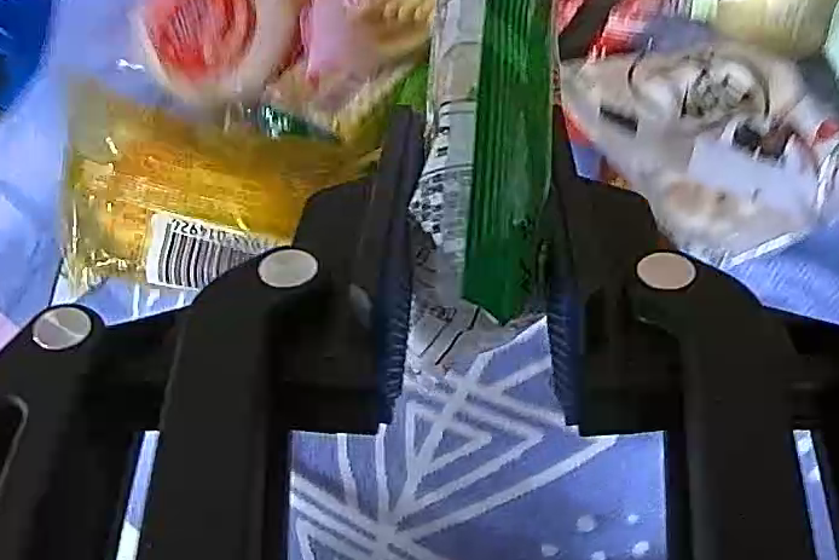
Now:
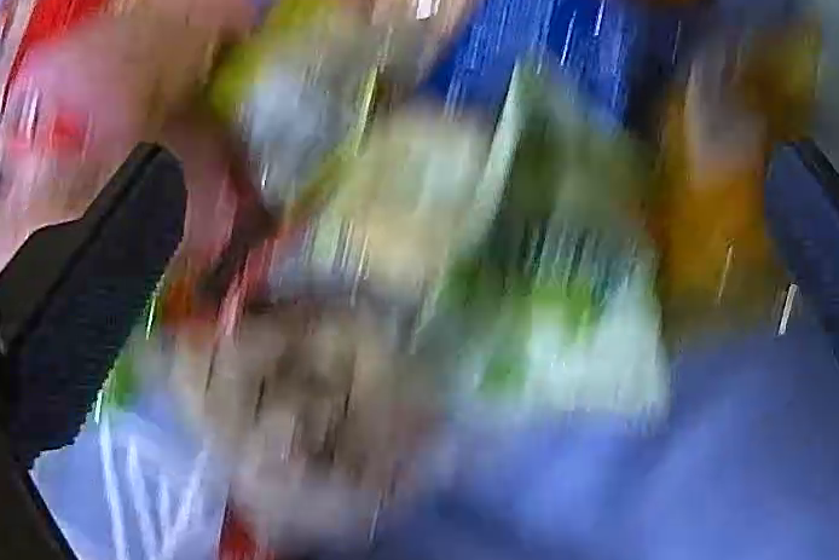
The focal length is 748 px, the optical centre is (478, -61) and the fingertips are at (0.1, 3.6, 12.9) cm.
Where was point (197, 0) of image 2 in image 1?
out of view
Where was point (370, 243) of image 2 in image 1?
out of view
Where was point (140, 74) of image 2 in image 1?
out of view
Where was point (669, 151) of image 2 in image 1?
out of view
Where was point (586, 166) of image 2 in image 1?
out of view
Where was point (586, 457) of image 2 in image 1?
out of view
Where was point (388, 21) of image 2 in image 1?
out of view
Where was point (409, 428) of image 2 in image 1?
[829, 135]
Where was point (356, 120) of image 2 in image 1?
out of view
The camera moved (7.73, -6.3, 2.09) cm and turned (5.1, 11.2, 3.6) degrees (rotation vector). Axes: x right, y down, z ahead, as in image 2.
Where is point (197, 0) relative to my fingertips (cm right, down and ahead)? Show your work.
Same point in image 1: out of view, so can't triangulate
Depth ≈ 29.9 cm
Right of the camera ≈ -11.8 cm
Down from the camera ≈ 2.6 cm
From the fingertips = (right, down, depth) - fingertips = (-11.8, 2.6, 29.9) - (0.1, 3.6, 12.9) = (-11.9, -1.0, 17.0) cm
Between the fingers? no
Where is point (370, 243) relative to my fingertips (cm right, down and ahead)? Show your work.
Same point in image 1: out of view, so can't triangulate
Depth ≈ 22.2 cm
Right of the camera ≈ -3.4 cm
Down from the camera ≈ 9.7 cm
From the fingertips = (right, down, depth) - fingertips = (-3.4, 9.7, 22.2) - (0.1, 3.6, 12.9) = (-3.5, 6.1, 9.3) cm
Between the fingers? no
